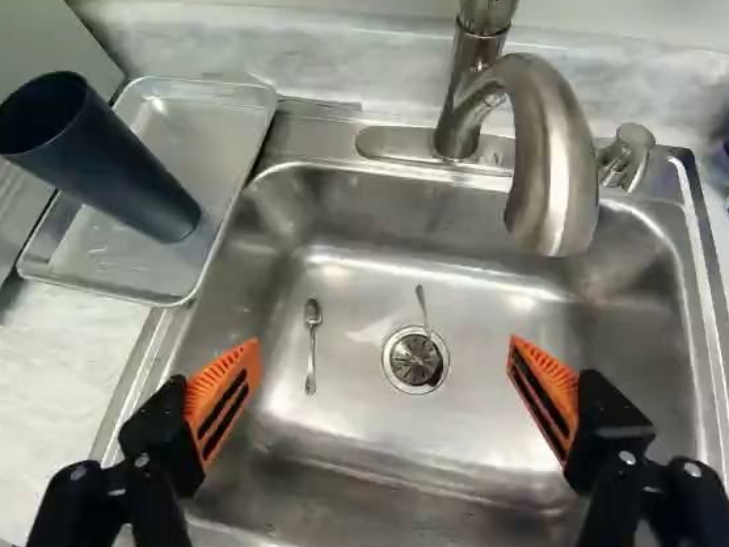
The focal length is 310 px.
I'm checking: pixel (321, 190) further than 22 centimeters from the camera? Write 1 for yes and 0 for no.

1

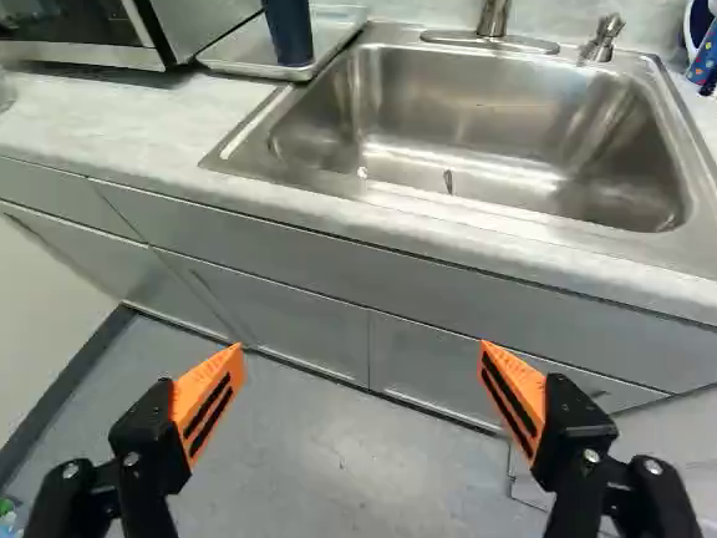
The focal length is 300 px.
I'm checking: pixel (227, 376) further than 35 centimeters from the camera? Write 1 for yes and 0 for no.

0

